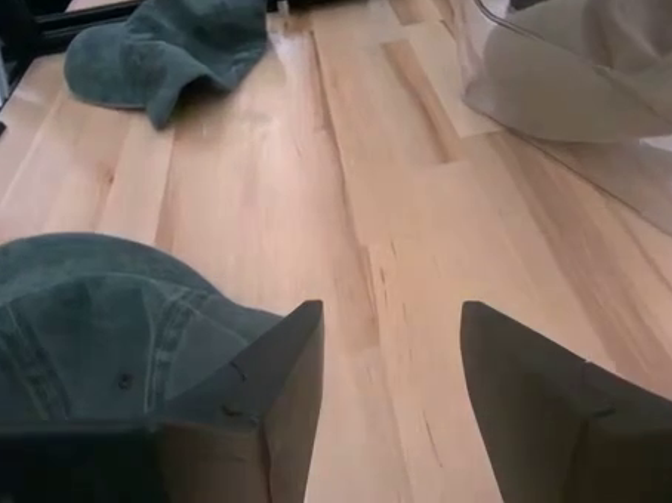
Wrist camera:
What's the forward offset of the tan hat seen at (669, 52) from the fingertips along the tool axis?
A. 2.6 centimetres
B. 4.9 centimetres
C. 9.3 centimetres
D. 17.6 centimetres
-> D. 17.6 centimetres
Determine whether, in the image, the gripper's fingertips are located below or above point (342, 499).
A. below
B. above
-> B. above
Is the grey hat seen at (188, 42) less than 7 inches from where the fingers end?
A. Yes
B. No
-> B. No
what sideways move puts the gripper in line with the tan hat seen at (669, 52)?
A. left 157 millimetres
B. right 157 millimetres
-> B. right 157 millimetres
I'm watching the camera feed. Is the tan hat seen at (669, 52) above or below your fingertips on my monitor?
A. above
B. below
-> A. above
